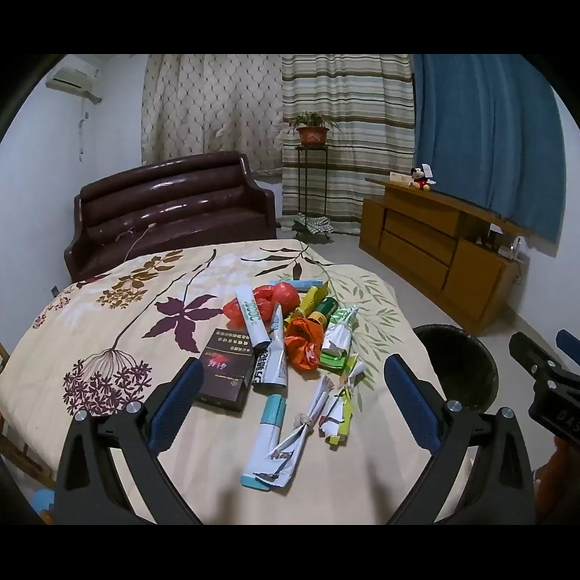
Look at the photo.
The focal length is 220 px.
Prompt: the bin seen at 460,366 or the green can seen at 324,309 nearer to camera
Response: the green can

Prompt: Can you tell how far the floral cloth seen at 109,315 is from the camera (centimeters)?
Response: about 29.1 centimeters

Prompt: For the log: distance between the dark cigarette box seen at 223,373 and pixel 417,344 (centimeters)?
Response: about 23.1 centimeters

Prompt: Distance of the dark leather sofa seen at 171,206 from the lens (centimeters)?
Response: about 174.4 centimeters

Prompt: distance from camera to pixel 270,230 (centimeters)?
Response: about 197.5 centimeters

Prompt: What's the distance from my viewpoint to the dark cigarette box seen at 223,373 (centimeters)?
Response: about 19.8 centimeters

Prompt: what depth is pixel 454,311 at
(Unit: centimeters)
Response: about 112.6 centimeters

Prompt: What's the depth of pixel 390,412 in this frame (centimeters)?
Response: about 17.8 centimeters

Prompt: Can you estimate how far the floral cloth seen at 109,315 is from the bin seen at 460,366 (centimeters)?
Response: about 74.1 centimeters

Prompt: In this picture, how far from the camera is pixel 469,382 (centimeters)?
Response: about 35.2 centimeters

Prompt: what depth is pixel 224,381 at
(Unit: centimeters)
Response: about 19.0 centimeters

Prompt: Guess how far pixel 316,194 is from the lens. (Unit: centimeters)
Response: about 207.1 centimeters

